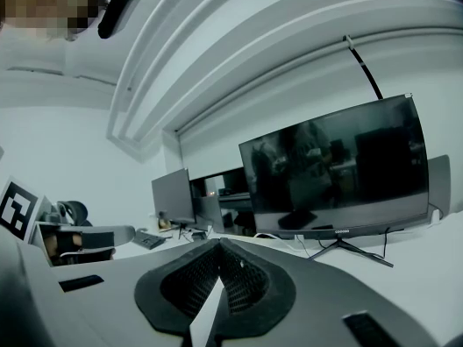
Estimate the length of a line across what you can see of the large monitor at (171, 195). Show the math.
Actual span: about 36.8 cm
Edges: (168, 174), (176, 222)
Span in pixels = sqrt((176 - 168)^2 + (222 - 174)^2) = 49 px
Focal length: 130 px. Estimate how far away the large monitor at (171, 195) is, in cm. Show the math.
Distance = focal length * actual span / span in pixels = 130 * 36.8 / 49 = 97.6 cm
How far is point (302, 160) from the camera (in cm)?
36.4
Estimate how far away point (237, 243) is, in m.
0.096
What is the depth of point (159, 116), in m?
1.391
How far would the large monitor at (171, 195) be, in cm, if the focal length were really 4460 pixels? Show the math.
Distance = focal length * actual span / span in pixels = 4460 * 36.8 / 49 = 3349.6 cm
